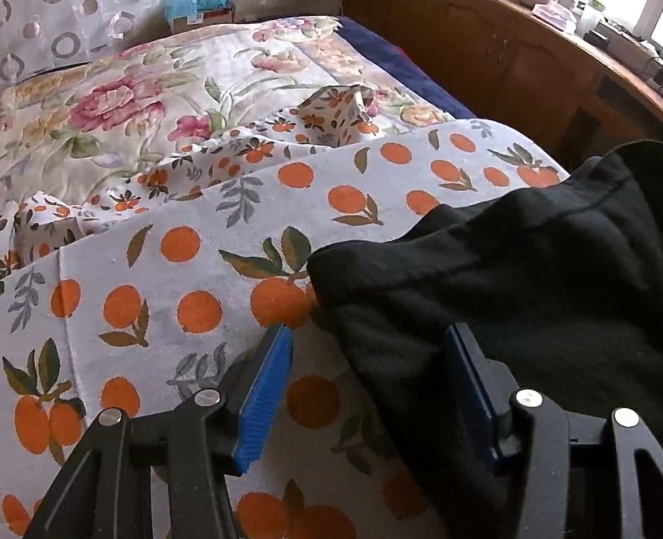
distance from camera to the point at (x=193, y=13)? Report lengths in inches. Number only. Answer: 42.0
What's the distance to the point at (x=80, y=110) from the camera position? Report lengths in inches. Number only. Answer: 22.7
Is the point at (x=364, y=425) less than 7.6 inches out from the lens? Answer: yep
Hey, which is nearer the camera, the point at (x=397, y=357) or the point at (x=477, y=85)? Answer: point at (x=397, y=357)
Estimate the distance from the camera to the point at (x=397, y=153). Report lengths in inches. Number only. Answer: 7.9
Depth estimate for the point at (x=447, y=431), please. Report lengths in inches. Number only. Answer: 3.9
